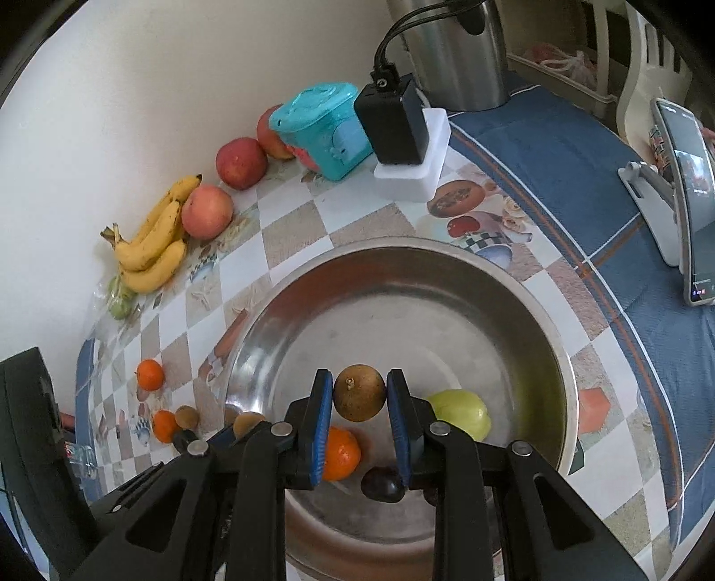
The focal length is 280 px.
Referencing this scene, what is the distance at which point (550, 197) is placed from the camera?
6.70 inches

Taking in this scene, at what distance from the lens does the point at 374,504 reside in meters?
0.14

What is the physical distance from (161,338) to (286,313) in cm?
22.6

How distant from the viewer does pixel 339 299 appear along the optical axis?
20.1cm

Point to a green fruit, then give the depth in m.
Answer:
(460, 413), 0.120 m

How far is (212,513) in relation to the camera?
4.9 centimetres

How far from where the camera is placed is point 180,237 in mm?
328

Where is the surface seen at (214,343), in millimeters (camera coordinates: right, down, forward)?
(-142, 36, 248)

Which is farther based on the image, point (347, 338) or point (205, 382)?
point (205, 382)

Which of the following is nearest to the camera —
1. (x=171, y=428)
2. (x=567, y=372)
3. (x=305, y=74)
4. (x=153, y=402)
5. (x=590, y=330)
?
(x=567, y=372)

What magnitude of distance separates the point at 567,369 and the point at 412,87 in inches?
8.10

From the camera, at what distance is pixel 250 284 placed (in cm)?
25.3

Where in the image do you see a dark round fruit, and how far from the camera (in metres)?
(380, 484), 0.131 metres

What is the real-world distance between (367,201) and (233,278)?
6.19 inches

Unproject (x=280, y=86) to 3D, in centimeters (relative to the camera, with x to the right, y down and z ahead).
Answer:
(-11.0, -32.2, 29.3)

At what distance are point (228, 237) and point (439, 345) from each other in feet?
0.88

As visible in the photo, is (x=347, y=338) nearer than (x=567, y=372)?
No

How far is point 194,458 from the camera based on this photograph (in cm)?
5.9

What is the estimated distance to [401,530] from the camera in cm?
13.2
